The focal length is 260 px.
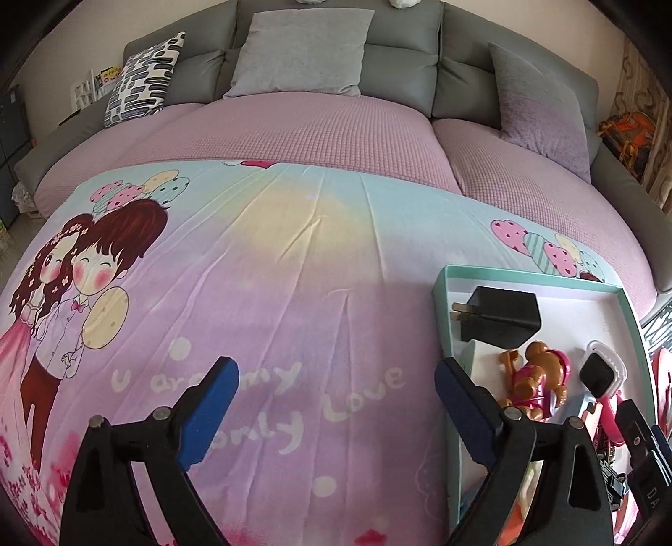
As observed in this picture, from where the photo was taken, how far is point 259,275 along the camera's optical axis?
0.196 m

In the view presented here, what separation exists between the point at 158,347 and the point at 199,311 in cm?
4.4

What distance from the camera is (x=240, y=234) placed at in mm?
220

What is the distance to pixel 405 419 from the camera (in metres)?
0.140

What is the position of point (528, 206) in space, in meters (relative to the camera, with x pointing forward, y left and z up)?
(0.329, -0.326, 0.141)

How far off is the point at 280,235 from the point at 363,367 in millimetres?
133

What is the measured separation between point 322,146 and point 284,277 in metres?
0.265

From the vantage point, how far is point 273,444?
0.129m

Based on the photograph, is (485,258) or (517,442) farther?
(485,258)

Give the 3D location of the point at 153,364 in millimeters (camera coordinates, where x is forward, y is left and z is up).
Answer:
(147, 131, -54)

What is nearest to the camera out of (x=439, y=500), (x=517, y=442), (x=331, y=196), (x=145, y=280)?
(x=517, y=442)

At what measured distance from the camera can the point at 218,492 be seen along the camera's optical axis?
106mm

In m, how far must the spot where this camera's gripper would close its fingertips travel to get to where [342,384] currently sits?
0.033

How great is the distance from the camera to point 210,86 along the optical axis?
0.666 meters

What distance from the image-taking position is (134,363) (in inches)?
5.68

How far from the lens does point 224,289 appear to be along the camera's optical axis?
186 mm

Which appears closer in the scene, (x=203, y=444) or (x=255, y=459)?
(x=203, y=444)

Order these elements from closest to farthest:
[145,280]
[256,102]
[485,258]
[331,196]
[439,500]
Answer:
[439,500] < [145,280] < [485,258] < [331,196] < [256,102]

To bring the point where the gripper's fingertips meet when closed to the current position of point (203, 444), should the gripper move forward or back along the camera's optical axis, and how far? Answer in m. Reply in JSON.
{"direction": "back", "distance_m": 0.060}

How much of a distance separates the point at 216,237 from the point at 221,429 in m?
0.163

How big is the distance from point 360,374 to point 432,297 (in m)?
0.084

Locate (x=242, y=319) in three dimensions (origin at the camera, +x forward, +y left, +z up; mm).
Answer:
(173, 65, -21)

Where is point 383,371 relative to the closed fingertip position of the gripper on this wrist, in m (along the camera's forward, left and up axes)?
(0.027, -0.031, -0.018)

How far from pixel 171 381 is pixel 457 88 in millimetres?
962

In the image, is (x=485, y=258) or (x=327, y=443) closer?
(x=327, y=443)

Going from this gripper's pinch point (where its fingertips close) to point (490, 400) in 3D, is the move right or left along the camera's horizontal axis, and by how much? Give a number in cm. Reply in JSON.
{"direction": "right", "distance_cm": 5.5}

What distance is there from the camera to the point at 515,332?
14.0cm
